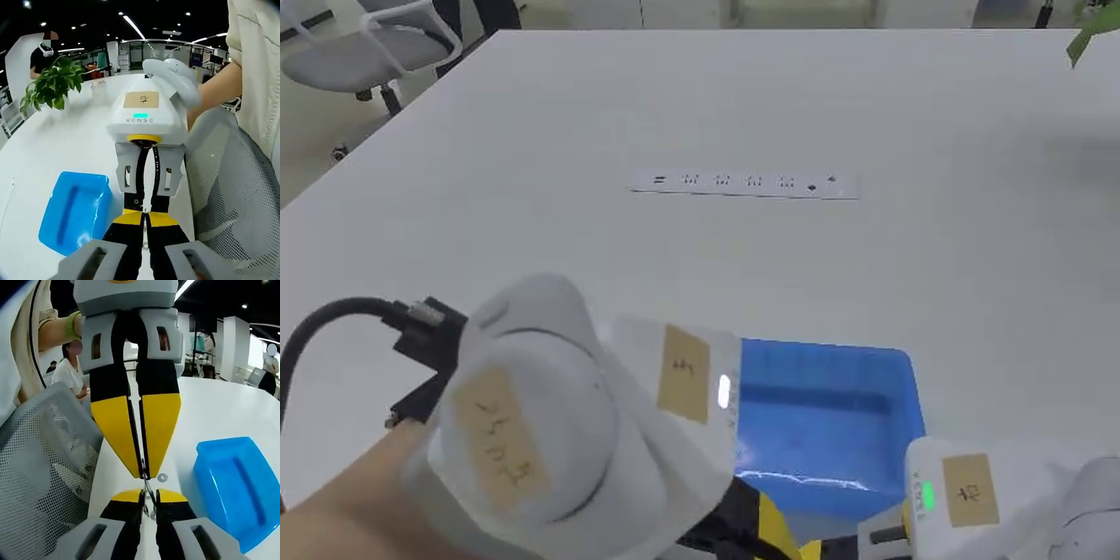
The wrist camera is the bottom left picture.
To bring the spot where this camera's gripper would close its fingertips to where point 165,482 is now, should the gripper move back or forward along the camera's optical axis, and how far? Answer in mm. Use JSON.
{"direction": "forward", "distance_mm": 49}

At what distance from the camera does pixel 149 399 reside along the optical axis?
61mm

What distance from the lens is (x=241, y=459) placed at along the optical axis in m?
0.164

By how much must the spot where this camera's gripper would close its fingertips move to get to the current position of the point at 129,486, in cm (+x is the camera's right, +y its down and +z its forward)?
(-3.0, 3.0, 4.7)

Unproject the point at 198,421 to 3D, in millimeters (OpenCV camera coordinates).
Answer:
(152, 2, 294)

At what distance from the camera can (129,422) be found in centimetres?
6.1

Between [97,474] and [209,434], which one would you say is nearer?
[97,474]

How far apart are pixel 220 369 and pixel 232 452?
173.27 inches

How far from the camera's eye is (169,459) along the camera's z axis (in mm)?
205

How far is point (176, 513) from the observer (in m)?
0.057

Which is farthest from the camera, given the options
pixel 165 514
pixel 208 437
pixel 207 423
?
pixel 207 423

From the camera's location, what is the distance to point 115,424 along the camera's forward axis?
62 millimetres

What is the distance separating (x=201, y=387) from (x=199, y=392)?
0.073 metres

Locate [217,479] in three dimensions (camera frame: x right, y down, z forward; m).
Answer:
(0.127, 0.096, 0.155)

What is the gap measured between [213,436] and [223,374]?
410.0cm

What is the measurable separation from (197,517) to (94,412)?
0.578 feet

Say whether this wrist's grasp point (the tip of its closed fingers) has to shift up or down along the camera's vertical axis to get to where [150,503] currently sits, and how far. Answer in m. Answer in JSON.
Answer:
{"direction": "down", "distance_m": 0.046}

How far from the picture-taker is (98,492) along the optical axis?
0.519 ft

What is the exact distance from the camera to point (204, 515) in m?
0.113

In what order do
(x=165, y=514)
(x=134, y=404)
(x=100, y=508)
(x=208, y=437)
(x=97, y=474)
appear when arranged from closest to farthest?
(x=165, y=514) → (x=100, y=508) → (x=97, y=474) → (x=208, y=437) → (x=134, y=404)

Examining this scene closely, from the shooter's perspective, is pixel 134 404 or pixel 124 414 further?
pixel 134 404

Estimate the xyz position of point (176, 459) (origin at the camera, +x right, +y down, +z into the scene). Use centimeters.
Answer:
(6.6, 7.0, 20.4)

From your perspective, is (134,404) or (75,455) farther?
(134,404)

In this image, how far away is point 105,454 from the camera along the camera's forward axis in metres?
0.224

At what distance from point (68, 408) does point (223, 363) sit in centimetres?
434.9

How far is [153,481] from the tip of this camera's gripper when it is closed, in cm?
5.8

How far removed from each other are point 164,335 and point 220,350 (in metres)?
4.727
